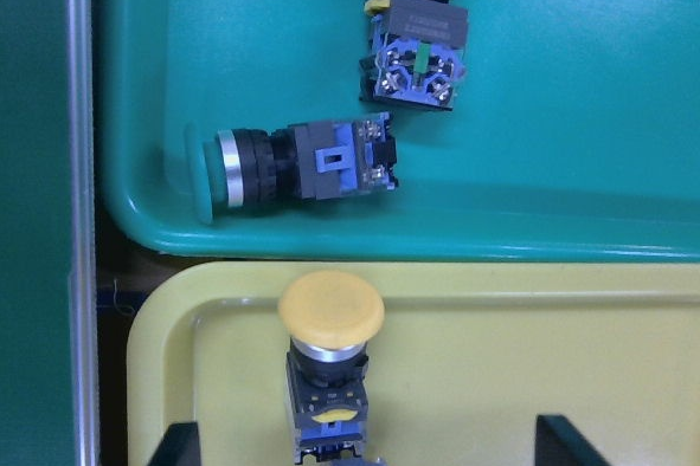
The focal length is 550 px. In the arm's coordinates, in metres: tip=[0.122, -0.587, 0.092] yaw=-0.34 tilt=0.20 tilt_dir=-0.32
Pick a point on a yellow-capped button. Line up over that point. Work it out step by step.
Yellow-capped button: pixel (327, 376)
Going straight down, the gripper lands at: (333, 378)
Offset right in the image ≈ -0.002 m
Offset up in the image ≈ -0.001 m
Image right, in the arm's axes = (cos(yaw), sin(yaw)) = (cos(-0.34), sin(-0.34)) = (0.943, -0.333)
Image up, in the arm's axes = (-sin(yaw), cos(yaw)) = (0.333, 0.943)
Move = offset right × image right + offset up × image up = -0.002 × (0.943, -0.333) + (-0.001) × (0.333, 0.943) = (-0.002, 0.000) m
New position = tip + move = (0.122, -0.587) + (-0.002, 0.000) = (0.120, -0.587) m
Length of the move = √((-0.002)² + 0.000²) = 0.002 m
Lined up already (within 0.02 m)? 0.002 < 0.02, so yes
